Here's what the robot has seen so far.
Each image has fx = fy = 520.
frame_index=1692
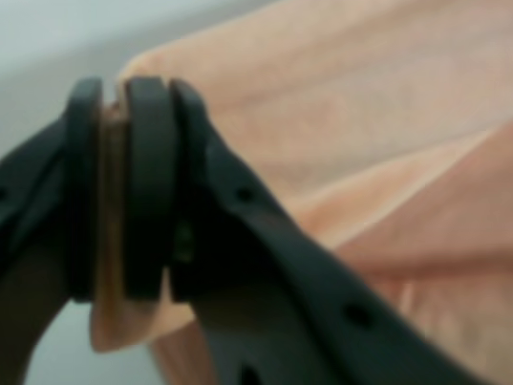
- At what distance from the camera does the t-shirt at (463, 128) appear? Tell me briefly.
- Maybe 20.6 cm.
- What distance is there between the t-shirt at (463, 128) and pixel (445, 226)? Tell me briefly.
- About 3.6 cm.
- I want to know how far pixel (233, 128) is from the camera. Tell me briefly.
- Pixel (233, 128) sits about 18.9 cm away.
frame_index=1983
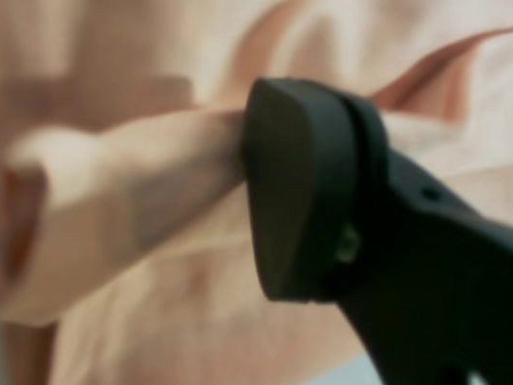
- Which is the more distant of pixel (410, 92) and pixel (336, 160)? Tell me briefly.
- It would be pixel (410, 92).
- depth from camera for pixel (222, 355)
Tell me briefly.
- Close to 13.5 cm.
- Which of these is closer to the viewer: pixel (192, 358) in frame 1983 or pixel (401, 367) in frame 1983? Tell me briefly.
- Pixel (401, 367) in frame 1983 sits closer.
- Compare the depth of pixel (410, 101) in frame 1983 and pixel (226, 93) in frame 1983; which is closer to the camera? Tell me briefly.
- Pixel (226, 93) in frame 1983 is nearer the lens.
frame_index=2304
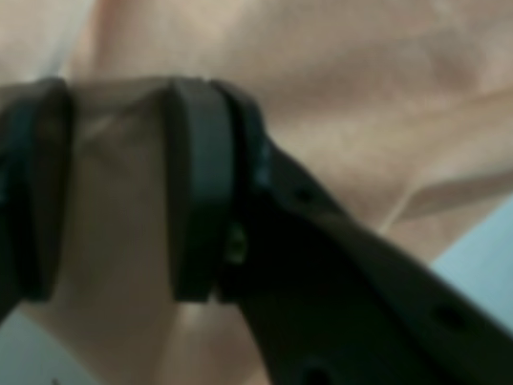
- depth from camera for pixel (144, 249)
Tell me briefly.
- Its depth is about 11.1 cm.
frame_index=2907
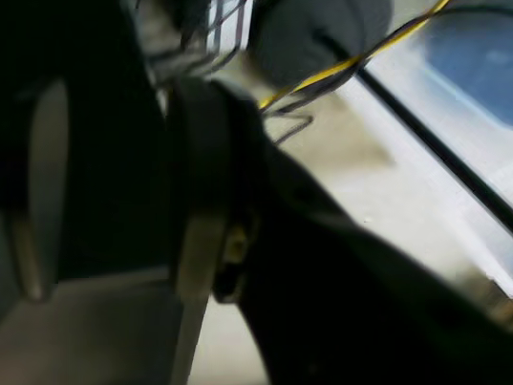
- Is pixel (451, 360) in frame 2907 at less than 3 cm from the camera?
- no
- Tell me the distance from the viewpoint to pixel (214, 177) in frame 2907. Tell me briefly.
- I'd estimate 8.7 cm.
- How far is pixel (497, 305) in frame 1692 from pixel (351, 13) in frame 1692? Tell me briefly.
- Straight line: 11.5 cm.
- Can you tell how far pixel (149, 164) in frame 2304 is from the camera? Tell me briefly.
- That's 11.0 cm.
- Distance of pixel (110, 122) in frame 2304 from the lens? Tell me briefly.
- Pixel (110, 122) in frame 2304 sits about 10.9 cm away.
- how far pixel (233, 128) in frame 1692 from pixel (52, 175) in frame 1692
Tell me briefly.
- Around 10.9 cm.
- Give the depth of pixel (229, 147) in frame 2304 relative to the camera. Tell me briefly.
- Approximately 8.6 cm.
